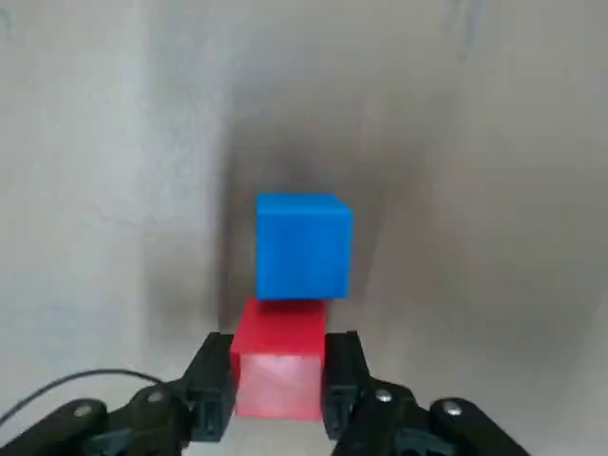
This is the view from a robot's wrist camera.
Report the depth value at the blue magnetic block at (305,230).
About 132 millimeters from the camera.
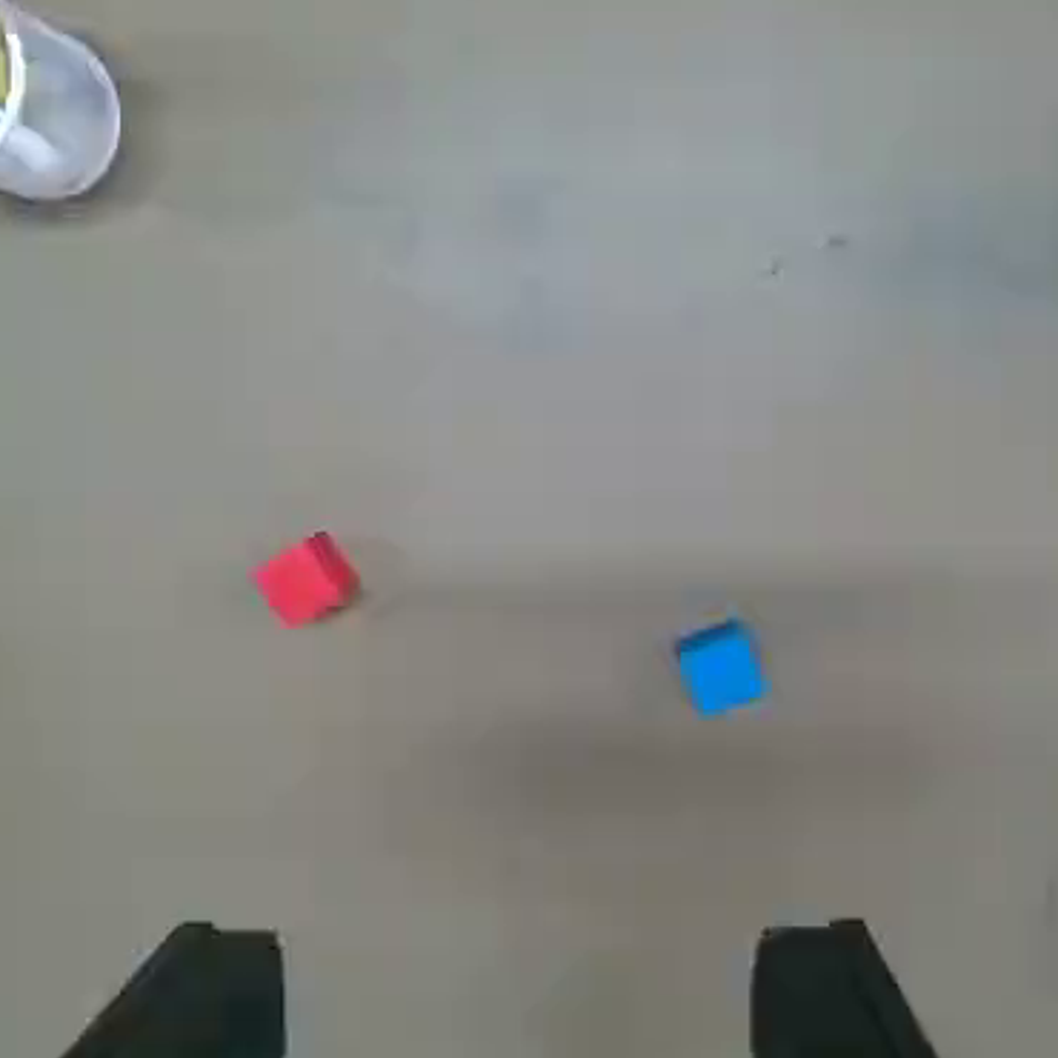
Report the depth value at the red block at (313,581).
About 561 millimeters from the camera.
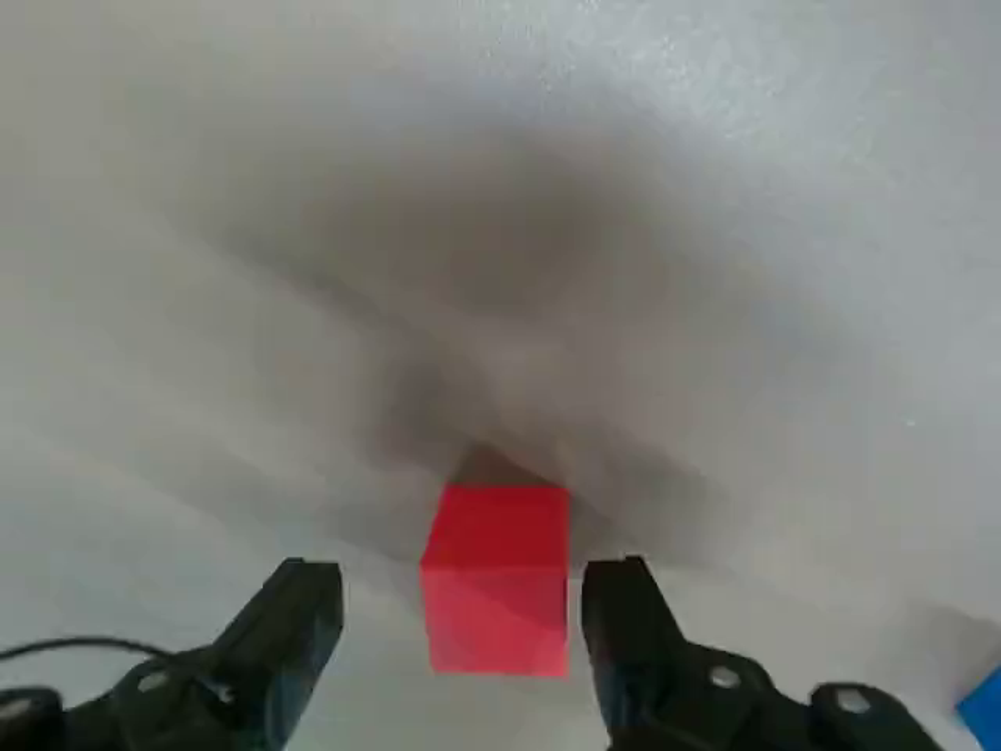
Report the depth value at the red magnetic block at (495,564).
About 141 millimeters from the camera.
